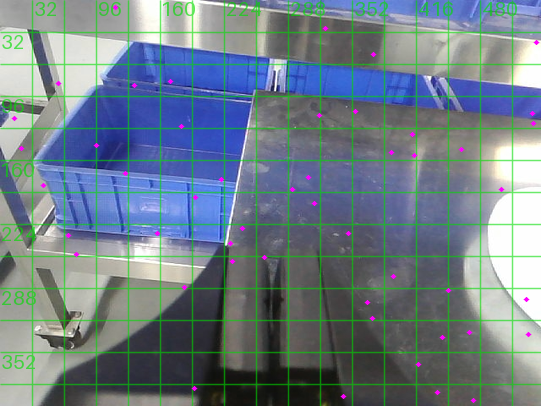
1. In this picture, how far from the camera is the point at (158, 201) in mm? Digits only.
824
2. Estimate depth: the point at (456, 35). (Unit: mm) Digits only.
496
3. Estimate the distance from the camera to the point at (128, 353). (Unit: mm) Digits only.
69
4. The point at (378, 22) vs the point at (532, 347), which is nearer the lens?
point at (532, 347)
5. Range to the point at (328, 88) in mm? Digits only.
1299
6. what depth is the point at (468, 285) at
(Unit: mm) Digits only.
335
